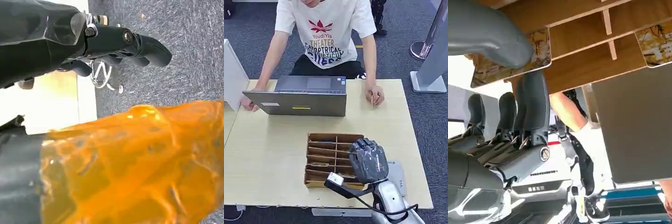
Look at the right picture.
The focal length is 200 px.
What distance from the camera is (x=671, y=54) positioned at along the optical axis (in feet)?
0.442

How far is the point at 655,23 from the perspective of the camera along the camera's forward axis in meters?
0.147

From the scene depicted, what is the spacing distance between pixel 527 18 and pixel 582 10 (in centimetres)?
3.8

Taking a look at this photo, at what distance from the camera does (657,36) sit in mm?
146

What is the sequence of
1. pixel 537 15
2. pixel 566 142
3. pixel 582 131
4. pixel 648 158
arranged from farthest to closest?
pixel 566 142 > pixel 582 131 > pixel 648 158 > pixel 537 15

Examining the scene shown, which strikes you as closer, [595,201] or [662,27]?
[662,27]

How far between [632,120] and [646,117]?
1.8 centimetres

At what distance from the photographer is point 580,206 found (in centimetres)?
199.7

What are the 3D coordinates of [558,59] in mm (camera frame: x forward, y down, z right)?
(196, -50, -2)

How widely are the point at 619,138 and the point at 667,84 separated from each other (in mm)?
95

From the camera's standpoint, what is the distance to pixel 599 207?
2.030 meters

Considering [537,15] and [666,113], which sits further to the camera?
[666,113]

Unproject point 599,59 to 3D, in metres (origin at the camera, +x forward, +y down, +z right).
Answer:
(0.185, -0.046, 0.034)

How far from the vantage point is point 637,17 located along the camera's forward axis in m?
0.151

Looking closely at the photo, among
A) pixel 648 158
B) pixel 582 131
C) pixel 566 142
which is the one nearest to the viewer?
pixel 648 158

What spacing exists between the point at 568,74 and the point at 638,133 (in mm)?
135

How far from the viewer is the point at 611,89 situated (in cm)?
30.1

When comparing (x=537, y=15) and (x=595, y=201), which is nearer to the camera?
(x=537, y=15)

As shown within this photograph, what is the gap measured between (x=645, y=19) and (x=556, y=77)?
8.2cm

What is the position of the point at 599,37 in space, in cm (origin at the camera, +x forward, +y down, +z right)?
(15.6, -5.5, 2.9)

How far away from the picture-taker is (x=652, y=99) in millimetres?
282

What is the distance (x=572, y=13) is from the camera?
134 mm

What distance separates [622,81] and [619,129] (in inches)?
2.80
